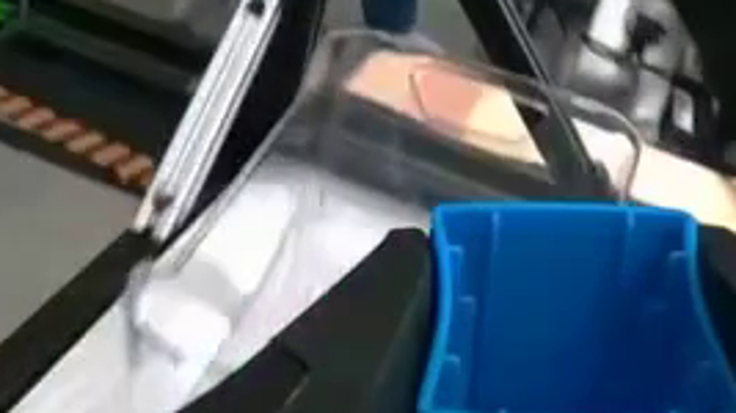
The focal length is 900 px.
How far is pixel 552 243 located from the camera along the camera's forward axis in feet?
0.33

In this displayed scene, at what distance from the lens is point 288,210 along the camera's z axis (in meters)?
0.50

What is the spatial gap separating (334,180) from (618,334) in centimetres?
42.8

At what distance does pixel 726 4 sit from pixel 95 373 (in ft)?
0.98

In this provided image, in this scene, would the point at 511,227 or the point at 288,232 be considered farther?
the point at 288,232

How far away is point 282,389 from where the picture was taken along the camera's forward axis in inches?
2.67

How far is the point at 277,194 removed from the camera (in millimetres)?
507

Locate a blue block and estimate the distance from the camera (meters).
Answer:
(571, 356), 0.104 meters

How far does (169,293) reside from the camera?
43.0 cm

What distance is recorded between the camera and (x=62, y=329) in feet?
1.31

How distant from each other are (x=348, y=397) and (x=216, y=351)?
13.74 inches

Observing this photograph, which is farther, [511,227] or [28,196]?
[28,196]

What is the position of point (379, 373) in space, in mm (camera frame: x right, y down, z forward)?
(1, 13, 71)

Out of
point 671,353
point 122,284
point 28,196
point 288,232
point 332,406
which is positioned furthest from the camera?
point 28,196

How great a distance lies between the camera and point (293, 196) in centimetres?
50.7

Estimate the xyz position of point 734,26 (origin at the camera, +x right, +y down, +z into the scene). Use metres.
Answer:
(0.077, -0.038, 0.177)

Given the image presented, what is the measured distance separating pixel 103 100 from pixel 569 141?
166.1 cm

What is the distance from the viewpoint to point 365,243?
0.49 meters
